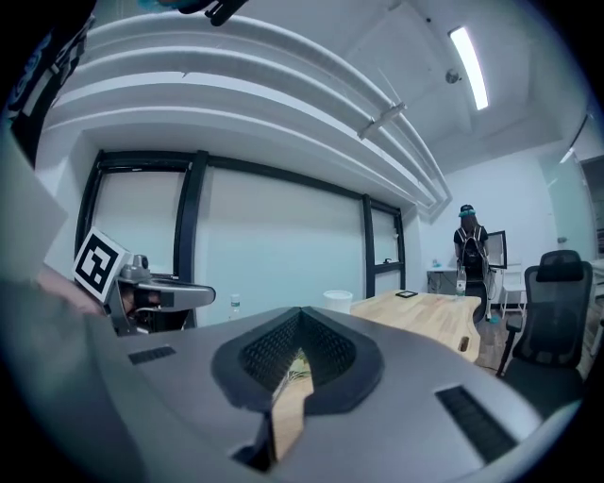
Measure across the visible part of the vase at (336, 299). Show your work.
True size ≈ 7.1 cm
Edge pixels: (324, 297), (351, 303)
Size in the image = sqrt((351 - 324)^2 + (303 - 297)^2) = 28 px
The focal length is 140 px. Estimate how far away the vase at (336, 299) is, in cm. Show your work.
Distance from the camera = focal length * true size / size in the image = 140 * 7.1 / 28 = 35.5 cm
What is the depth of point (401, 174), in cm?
148.1
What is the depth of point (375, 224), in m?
1.765
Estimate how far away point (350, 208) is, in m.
1.559
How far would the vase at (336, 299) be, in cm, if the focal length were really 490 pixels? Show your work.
Distance from the camera = focal length * true size / size in the image = 490 * 7.1 / 28 = 124.2 cm
